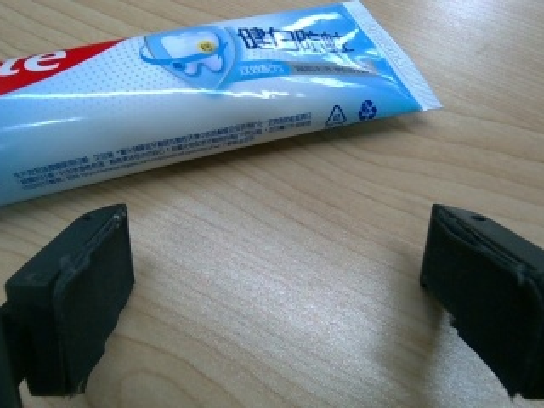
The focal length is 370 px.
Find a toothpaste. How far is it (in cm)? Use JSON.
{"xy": [11, 131], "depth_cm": 9.2}
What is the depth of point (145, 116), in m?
0.099
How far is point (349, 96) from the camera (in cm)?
11.5
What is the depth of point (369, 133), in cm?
12.8
